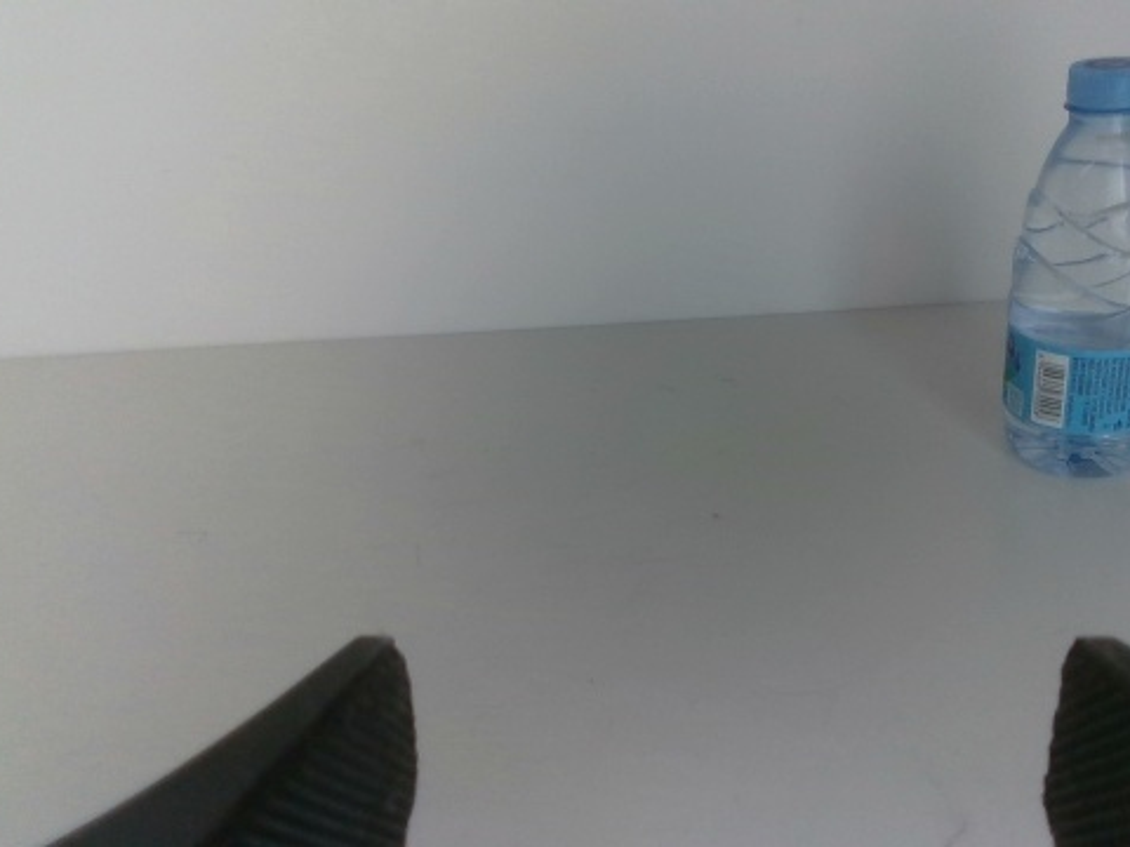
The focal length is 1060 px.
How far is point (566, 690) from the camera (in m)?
0.361
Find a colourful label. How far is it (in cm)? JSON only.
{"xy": [1086, 391], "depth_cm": 41.8}
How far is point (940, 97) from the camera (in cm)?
57.6
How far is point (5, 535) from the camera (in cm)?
48.7
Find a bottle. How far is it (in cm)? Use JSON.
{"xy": [1095, 283], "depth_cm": 40.5}
